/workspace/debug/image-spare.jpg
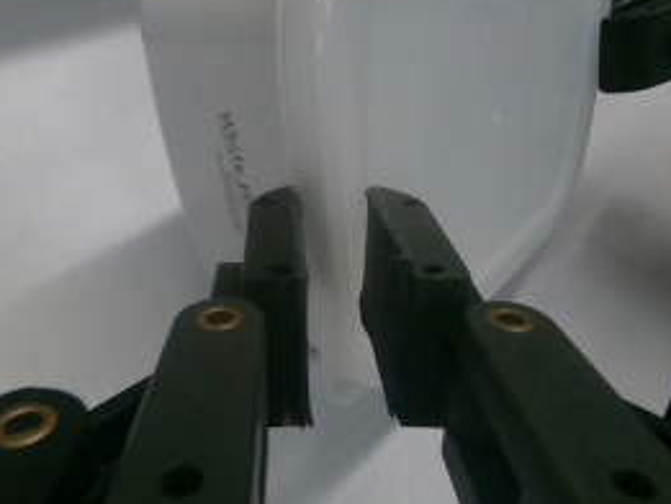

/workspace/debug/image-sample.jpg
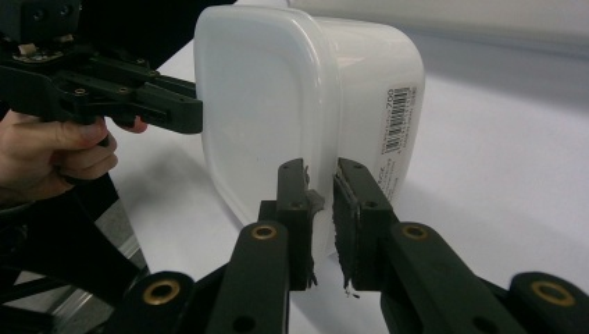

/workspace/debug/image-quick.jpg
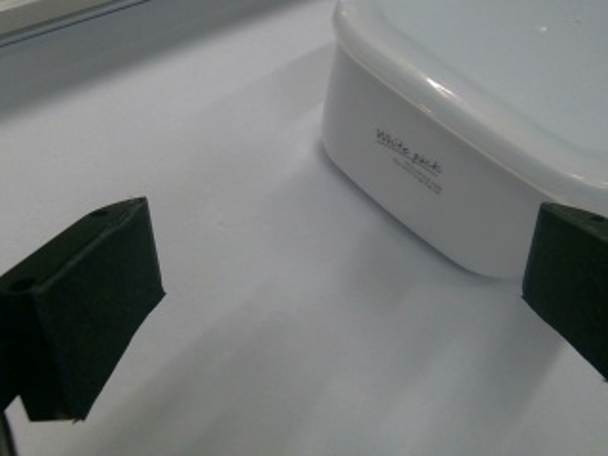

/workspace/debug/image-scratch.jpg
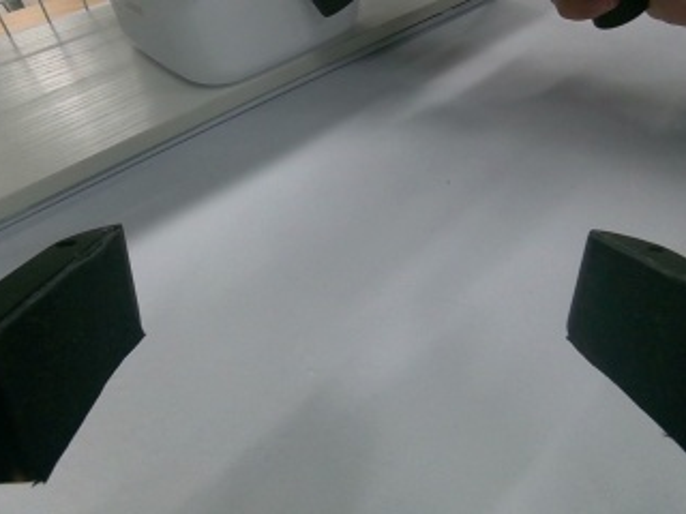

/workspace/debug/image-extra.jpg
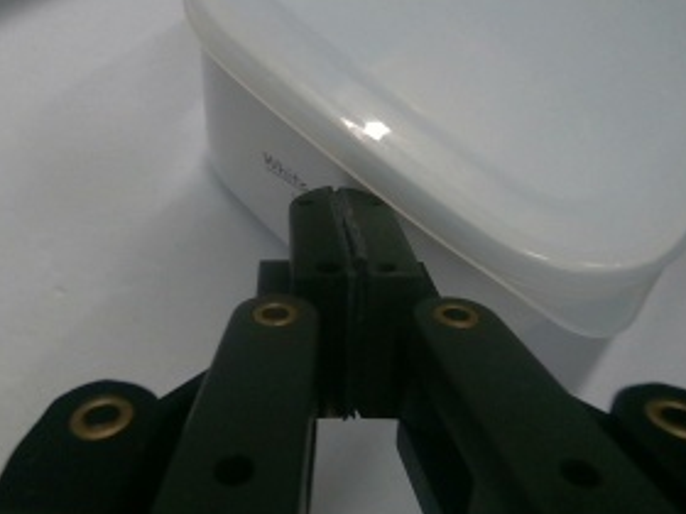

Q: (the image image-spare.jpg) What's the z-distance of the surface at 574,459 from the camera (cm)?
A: 5.4
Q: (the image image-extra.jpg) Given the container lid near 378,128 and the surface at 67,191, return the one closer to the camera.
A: container lid near 378,128
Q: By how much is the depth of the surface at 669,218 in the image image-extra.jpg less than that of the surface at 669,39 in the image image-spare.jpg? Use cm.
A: 6.7
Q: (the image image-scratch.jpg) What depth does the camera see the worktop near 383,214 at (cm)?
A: 20.0
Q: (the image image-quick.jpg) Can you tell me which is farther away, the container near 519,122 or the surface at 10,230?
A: surface at 10,230
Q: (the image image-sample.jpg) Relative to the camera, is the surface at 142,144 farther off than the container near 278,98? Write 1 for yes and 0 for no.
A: 1
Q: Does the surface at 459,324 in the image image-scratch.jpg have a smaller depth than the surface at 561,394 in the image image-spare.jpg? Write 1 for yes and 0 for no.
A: 0
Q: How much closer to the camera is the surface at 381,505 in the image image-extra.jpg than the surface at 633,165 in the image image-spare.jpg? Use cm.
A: 21.4
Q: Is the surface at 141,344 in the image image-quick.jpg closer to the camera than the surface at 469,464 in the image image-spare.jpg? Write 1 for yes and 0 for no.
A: 0
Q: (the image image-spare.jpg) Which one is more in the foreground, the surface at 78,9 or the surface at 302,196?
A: surface at 302,196
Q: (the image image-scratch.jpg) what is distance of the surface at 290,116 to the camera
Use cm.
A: 24.7
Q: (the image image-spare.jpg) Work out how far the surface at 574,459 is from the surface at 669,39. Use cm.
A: 15.7
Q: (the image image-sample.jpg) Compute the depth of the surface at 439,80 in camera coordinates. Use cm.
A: 22.5
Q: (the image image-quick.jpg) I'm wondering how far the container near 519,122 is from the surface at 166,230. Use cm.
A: 12.0
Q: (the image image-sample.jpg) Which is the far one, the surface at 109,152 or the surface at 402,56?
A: surface at 109,152
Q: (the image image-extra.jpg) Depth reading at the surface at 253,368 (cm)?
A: 6.6
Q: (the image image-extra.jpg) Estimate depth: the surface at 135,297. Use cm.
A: 13.6
